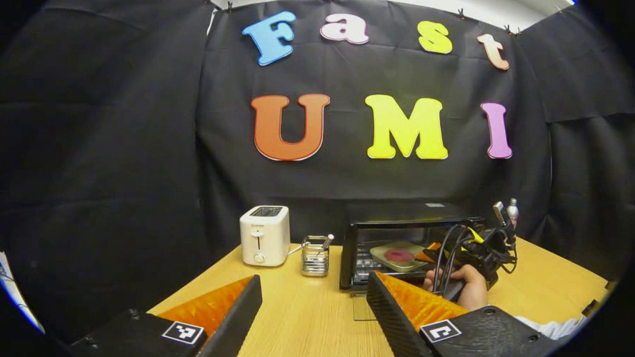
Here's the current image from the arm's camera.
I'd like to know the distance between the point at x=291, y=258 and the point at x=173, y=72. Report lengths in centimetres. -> 84.3cm
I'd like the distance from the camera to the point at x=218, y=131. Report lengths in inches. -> 31.9in
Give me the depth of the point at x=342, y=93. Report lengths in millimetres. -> 839mm
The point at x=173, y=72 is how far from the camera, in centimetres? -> 63.1cm
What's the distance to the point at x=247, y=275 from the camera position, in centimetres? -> 50.7cm
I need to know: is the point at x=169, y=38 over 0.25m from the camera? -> Yes
